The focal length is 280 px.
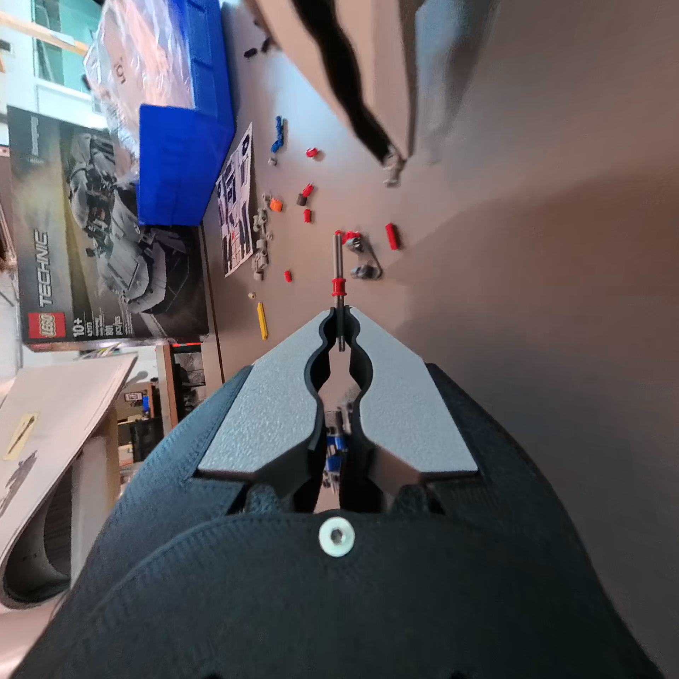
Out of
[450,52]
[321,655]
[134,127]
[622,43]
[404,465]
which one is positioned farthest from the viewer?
[134,127]

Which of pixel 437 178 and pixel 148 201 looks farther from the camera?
pixel 148 201

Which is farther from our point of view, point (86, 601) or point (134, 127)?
point (134, 127)

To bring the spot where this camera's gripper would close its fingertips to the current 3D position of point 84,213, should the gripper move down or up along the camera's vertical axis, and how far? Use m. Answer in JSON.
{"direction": "up", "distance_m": 0.199}

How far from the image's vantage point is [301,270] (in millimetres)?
255

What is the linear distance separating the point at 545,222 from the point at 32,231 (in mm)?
664

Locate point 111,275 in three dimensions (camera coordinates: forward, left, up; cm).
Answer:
(49.8, 39.8, 11.2)

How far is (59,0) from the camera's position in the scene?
14.117 ft

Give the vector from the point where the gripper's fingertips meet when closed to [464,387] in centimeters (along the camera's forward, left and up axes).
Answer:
(-1.6, -5.9, -3.8)

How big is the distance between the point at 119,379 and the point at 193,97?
1.060 ft

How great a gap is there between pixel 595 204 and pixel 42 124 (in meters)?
0.75

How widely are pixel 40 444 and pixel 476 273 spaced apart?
17.00 inches

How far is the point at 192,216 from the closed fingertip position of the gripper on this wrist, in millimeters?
519

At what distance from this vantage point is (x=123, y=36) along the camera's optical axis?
37.1 centimetres

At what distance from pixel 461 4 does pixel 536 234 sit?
11.0 centimetres

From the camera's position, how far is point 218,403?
80 mm

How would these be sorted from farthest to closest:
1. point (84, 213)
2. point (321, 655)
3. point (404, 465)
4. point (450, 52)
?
point (84, 213) > point (450, 52) > point (404, 465) > point (321, 655)

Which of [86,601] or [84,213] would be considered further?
[84,213]

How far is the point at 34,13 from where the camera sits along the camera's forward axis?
14.264ft

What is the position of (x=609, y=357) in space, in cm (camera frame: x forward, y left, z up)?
(9.3, -8.9, -0.6)

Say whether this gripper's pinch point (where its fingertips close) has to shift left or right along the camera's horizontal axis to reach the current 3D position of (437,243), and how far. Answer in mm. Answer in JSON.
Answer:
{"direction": "right", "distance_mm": 49}

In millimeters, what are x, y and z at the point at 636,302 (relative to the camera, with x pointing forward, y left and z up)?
(87, -91, 11)

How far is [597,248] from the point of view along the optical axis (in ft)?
0.31

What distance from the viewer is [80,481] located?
26.8cm

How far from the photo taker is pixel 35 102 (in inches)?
191.46

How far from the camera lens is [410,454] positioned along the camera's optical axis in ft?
0.22
